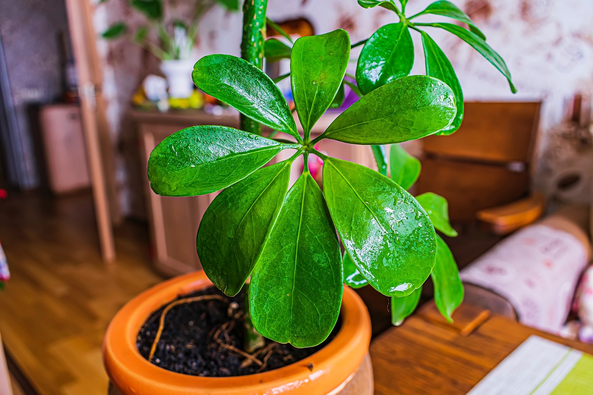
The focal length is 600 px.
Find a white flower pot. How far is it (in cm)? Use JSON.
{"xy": [178, 78], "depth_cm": 215.4}
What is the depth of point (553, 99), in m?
1.791
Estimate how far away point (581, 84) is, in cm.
172.6
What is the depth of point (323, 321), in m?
0.664
